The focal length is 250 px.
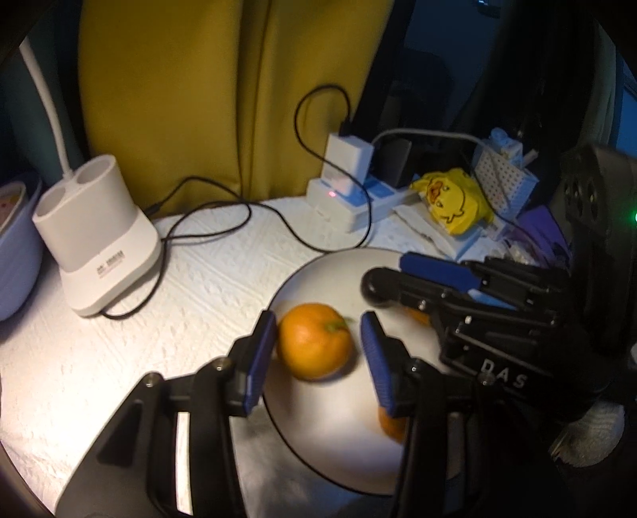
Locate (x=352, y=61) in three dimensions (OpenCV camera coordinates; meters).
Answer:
(0.032, -0.174, 0.164)

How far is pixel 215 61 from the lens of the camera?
123 mm

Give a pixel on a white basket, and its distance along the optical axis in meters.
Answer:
(506,175), 0.288 meters

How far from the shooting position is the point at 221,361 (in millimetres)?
77

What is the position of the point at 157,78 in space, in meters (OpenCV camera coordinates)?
(-0.118, -0.134, 0.115)

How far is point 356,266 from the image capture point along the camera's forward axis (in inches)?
7.30

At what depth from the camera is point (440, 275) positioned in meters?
0.148

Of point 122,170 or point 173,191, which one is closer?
point 122,170

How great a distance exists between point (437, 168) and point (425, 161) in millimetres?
34

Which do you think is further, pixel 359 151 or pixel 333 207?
pixel 333 207

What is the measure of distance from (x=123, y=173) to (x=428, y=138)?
1.093 feet

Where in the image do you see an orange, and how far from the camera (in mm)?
[315, 341], 114 mm

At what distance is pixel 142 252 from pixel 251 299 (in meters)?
0.096

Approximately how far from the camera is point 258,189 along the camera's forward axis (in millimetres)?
256

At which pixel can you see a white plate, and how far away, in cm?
[319,430], 11.0 cm

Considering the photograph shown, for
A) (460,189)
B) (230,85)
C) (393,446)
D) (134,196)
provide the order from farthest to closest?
(460,189) → (134,196) → (230,85) → (393,446)

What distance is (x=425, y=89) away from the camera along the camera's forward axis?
309 mm

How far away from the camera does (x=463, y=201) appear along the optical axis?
0.238 m

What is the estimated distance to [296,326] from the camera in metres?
0.118

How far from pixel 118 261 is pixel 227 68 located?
0.168 m
